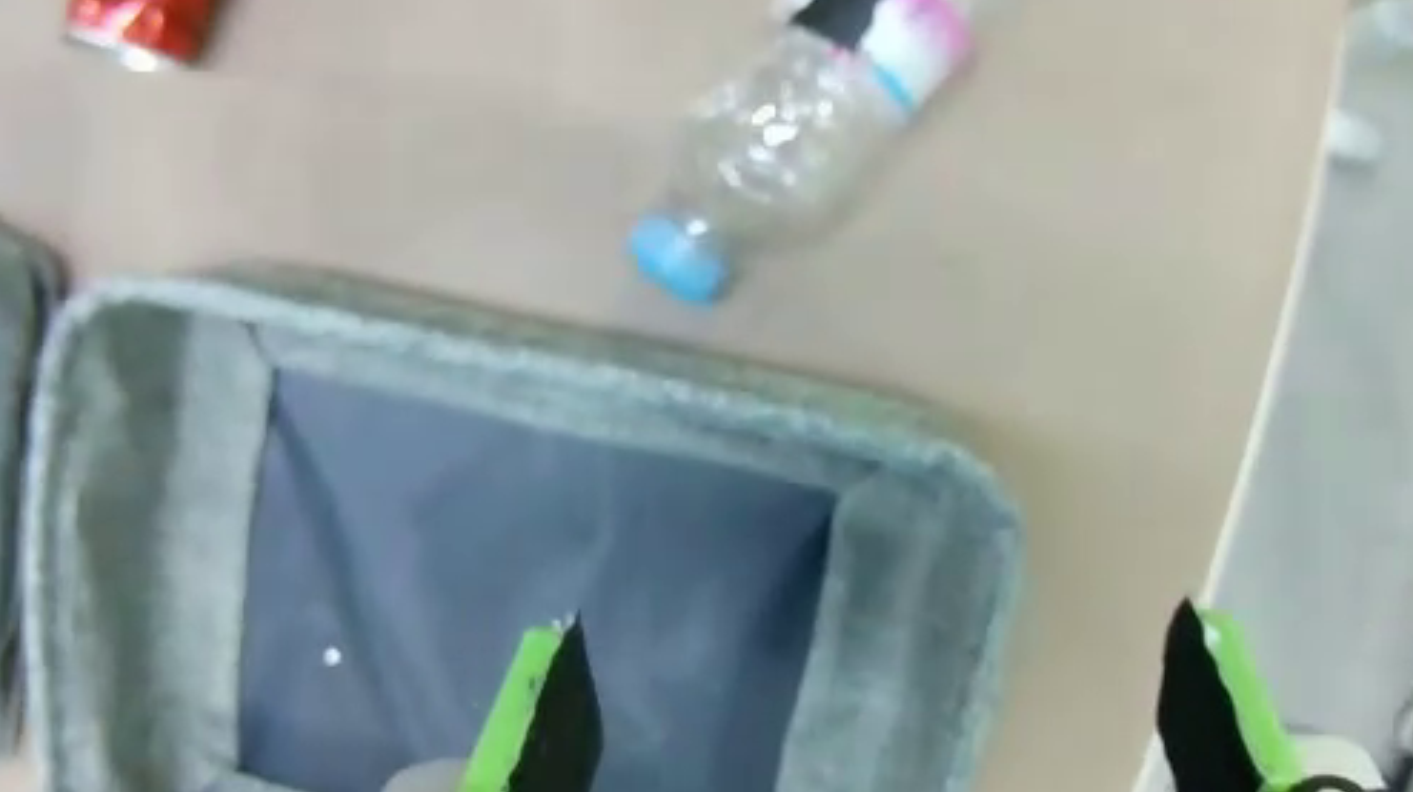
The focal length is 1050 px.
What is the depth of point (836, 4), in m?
0.29
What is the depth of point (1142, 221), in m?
0.35
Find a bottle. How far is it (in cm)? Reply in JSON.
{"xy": [828, 90], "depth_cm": 30.1}
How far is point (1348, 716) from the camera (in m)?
1.32
